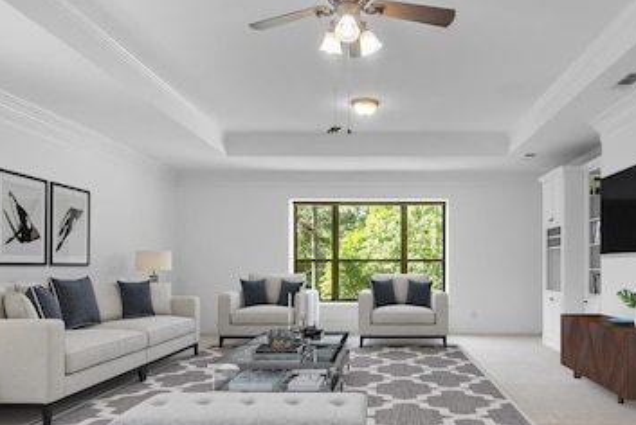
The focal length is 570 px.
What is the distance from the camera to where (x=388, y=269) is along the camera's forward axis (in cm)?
918

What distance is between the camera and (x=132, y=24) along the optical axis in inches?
172

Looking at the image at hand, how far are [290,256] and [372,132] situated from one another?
2570mm

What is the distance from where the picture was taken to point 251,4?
397 centimetres

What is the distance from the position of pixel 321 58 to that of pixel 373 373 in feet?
9.57

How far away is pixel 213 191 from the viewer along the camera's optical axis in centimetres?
926

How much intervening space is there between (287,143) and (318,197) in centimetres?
149

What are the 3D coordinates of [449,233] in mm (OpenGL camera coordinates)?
(2074, -330, -8785)

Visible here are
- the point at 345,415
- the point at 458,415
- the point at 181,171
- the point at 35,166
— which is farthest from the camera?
the point at 181,171

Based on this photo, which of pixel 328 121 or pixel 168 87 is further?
pixel 328 121

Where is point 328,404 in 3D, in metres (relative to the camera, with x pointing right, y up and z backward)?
(0.06, -0.91, -2.67)

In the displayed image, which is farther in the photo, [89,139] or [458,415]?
[89,139]

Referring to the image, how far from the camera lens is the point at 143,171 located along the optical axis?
8150 mm

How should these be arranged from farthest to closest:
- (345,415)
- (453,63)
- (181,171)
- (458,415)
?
1. (181,171)
2. (453,63)
3. (458,415)
4. (345,415)

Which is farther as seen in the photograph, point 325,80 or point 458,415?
point 325,80

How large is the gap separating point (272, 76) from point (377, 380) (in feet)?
9.67

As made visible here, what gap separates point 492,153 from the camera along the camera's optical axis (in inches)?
295

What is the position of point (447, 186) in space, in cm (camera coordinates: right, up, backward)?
(205, 40, -886)

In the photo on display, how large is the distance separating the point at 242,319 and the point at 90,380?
3.03 m

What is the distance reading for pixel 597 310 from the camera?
6233 millimetres

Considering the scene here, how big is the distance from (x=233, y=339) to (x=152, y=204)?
7.39 ft

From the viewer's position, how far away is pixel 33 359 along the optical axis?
385 centimetres

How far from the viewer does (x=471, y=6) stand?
3.87 m
